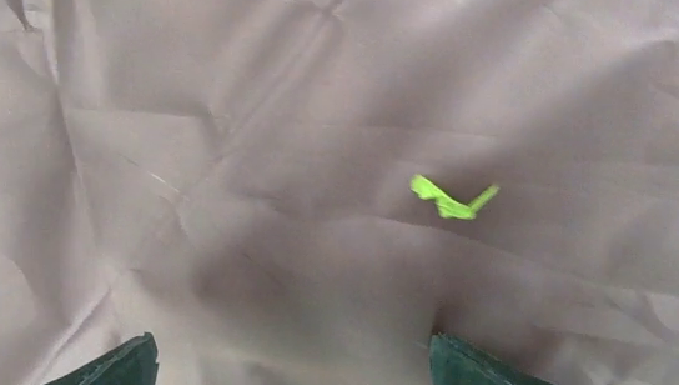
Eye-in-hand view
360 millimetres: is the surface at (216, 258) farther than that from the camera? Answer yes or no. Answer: no
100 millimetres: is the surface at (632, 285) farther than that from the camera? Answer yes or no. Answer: yes
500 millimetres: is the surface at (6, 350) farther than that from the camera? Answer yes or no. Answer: no
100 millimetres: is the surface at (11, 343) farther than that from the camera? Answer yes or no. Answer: yes
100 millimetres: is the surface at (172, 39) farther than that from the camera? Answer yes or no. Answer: yes
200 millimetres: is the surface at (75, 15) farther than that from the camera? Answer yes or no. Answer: no
